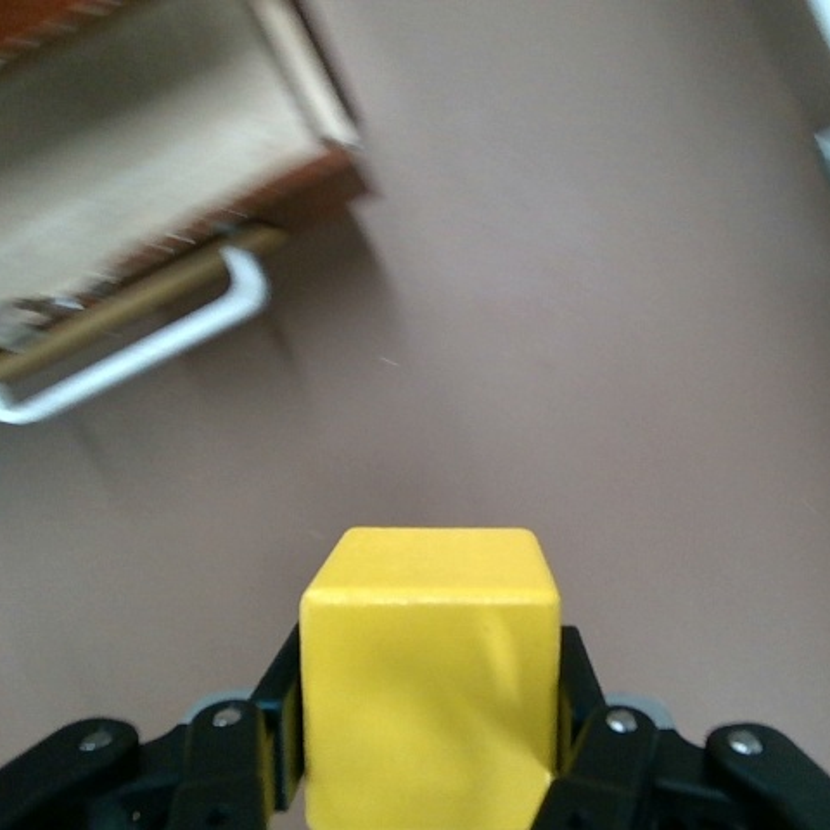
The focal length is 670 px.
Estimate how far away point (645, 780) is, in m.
0.100
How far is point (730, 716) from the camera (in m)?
0.519
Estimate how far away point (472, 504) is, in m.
0.516
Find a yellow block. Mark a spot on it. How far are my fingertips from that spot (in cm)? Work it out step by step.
Where the fingertips would meet: at (442, 661), depth: about 16.4 cm
Yellow block: at (431, 626), depth: about 12.6 cm
Forward = object depth - fingertip depth = 12.6 - 16.4 = -3.8 cm
Right of the fingertips: about 0.0 cm
Down from the fingertips: about -2.0 cm
Straight-line distance = sqrt(forward^2 + right^2 + down^2) = sqrt((-3.8)^2 + 0.0^2 + (-2.0)^2) = 4.3 cm
